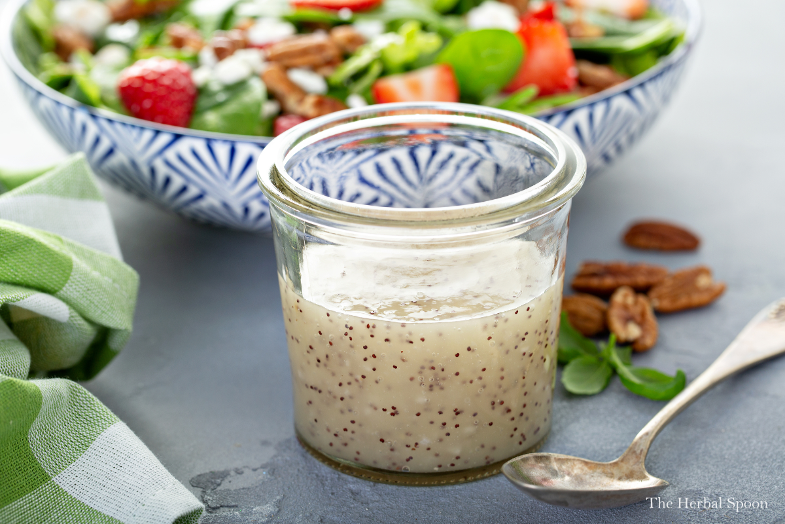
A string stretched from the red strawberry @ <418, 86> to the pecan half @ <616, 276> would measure 9.2 cm.
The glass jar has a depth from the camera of 30.3 cm.
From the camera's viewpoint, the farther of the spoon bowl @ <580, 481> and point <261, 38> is point <261, 38>.
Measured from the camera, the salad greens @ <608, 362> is 36.1 cm away.
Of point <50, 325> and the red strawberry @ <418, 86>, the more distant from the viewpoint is the red strawberry @ <418, 86>.
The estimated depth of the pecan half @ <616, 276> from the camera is 39.9 cm.
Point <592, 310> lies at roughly 37.9 cm from the camera.
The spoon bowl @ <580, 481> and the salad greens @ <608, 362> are 5.7 cm apart.
